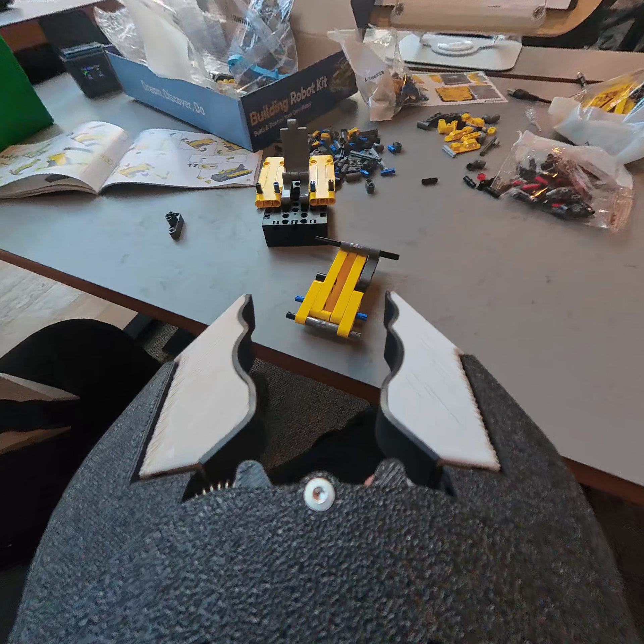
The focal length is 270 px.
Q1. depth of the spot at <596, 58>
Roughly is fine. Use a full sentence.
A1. The spot at <596, 58> has a depth from the camera of 19 inches.

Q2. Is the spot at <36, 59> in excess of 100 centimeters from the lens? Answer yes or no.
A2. no

